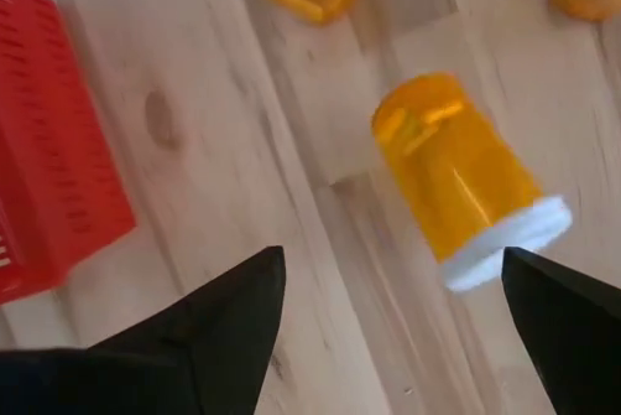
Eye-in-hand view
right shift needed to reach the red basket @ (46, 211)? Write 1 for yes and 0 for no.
0
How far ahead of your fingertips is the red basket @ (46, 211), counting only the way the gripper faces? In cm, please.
approximately 5.1 cm
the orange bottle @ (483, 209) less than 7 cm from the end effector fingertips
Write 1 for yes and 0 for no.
1
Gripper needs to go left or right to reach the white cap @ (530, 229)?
right
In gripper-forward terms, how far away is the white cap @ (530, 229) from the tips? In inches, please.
approximately 0.5 in
